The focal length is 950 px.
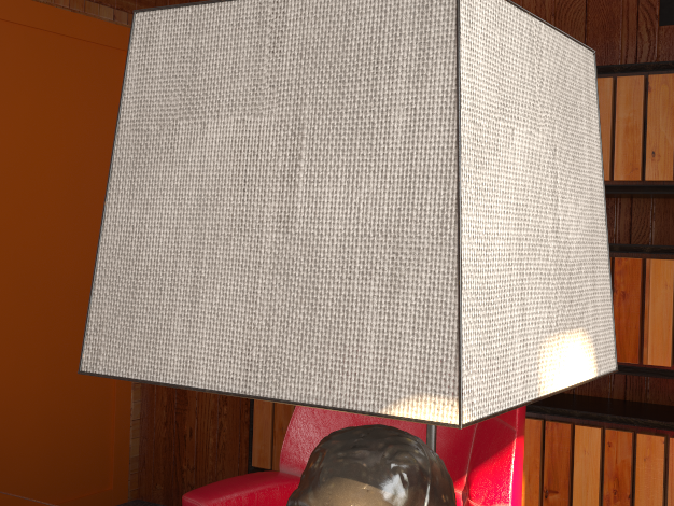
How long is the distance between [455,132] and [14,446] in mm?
3532

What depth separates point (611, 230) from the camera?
3.15 m

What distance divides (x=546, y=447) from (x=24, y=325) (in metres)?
2.06

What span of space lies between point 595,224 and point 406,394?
0.30m

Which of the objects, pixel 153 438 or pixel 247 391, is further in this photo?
pixel 153 438

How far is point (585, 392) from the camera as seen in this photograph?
3.20 m

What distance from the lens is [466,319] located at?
22.3 inches

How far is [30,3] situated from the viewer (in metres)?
3.70

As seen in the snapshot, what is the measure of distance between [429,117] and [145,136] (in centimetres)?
23

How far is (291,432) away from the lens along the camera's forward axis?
230cm

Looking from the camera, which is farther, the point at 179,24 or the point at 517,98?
the point at 179,24

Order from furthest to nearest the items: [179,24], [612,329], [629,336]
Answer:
[629,336] > [612,329] > [179,24]

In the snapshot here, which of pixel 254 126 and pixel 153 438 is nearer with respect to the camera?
pixel 254 126

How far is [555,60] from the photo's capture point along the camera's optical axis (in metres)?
0.72

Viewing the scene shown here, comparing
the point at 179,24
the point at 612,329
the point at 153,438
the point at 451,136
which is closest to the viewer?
the point at 451,136

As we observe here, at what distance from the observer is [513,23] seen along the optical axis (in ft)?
2.14

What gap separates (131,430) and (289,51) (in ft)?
12.6

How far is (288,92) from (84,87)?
3.52 m

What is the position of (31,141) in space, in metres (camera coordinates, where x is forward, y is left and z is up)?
(3.75, 1.19, 0.43)

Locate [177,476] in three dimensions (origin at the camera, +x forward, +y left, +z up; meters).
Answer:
(4.17, 0.69, -0.96)

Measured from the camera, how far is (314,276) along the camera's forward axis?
2.02ft

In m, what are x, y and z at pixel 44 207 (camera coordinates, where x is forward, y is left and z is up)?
(3.82, 1.15, 0.18)

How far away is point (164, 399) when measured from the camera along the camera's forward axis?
4.22 metres
